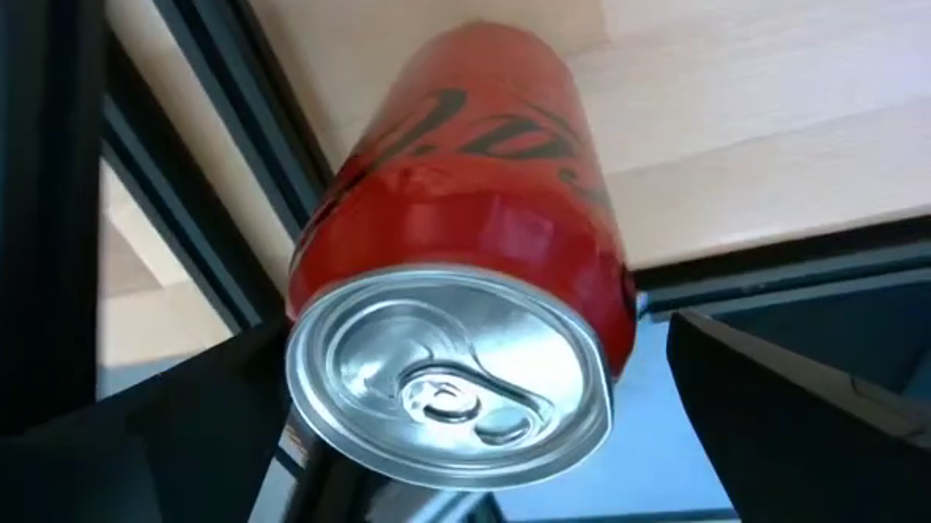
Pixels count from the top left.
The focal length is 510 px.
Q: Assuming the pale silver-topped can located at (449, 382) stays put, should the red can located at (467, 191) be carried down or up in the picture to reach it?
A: Down
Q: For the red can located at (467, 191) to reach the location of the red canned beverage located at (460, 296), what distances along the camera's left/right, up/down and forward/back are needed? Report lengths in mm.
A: Left: 1 mm, then down: 17 mm, then back: 2 mm
